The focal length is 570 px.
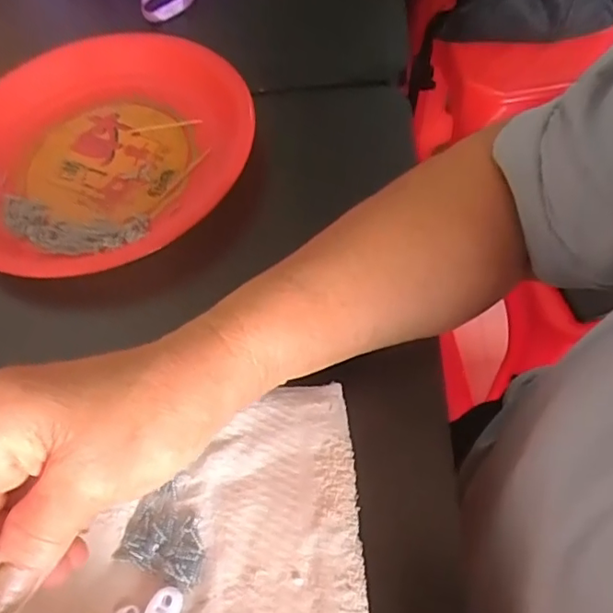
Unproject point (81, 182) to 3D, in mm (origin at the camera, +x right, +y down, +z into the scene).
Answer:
(-165, -90, 434)

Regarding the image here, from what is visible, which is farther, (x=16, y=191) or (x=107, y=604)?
(x=16, y=191)

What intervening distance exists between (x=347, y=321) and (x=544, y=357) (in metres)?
0.459

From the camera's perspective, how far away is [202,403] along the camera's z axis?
8.66 inches

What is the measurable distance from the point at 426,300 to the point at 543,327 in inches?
15.17

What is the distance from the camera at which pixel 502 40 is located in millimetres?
869

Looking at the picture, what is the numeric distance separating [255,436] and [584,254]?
0.645 feet

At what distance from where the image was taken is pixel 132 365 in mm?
218

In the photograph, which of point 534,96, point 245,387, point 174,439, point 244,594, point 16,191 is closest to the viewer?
point 174,439

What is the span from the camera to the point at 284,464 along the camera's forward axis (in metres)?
0.300

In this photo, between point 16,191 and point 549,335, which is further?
point 549,335

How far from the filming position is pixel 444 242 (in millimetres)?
290

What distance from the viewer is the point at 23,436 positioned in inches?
7.50

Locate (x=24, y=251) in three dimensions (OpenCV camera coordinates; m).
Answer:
(-0.192, -0.036, 0.400)

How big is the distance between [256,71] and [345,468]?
51.8 cm

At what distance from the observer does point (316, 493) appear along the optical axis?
288mm

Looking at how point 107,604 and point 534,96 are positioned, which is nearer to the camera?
point 107,604

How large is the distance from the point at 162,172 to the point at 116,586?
0.921 ft

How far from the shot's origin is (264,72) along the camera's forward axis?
0.665 m

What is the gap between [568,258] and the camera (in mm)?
291

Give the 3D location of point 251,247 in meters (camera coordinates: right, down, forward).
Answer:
(-0.055, -0.059, 0.586)

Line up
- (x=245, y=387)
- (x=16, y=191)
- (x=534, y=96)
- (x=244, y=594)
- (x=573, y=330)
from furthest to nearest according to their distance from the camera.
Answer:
(x=534, y=96)
(x=573, y=330)
(x=16, y=191)
(x=244, y=594)
(x=245, y=387)

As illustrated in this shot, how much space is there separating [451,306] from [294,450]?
0.377 feet
